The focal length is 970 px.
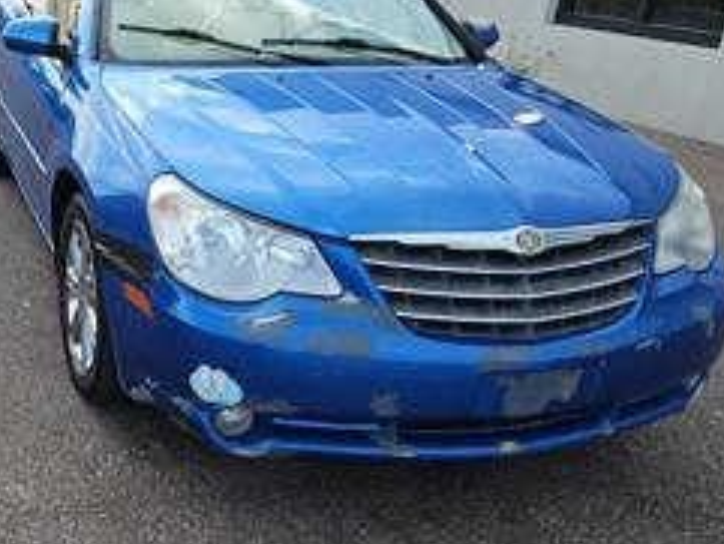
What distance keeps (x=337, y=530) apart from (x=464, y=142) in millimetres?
1102

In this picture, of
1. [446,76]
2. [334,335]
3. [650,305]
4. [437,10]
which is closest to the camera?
[334,335]

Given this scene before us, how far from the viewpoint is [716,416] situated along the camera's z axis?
363 cm

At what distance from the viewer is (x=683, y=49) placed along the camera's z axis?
848cm

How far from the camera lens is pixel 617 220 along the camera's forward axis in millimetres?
2637

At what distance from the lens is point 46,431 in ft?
9.48

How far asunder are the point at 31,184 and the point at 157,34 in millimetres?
931

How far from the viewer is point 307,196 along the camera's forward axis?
7.88 ft

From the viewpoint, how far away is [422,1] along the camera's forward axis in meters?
4.17

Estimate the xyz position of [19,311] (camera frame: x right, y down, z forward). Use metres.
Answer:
(-1.37, 0.16, 3.73)

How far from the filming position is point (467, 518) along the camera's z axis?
2779 millimetres

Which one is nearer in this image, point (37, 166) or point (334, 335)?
point (334, 335)

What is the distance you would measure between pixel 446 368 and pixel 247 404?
46cm

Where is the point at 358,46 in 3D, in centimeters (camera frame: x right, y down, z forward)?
(-3, -82, 367)

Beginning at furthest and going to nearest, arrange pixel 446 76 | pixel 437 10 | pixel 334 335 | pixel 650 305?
pixel 437 10 → pixel 446 76 → pixel 650 305 → pixel 334 335

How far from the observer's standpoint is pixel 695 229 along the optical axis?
293 cm

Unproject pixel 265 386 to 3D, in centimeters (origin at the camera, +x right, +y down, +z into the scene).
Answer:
(-23, 27, 226)

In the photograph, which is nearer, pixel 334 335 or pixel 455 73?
pixel 334 335

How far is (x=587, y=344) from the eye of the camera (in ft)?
8.12

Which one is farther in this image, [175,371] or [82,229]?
[82,229]

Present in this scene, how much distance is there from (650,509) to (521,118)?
3.87ft

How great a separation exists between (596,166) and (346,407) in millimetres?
1032

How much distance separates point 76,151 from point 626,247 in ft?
5.25
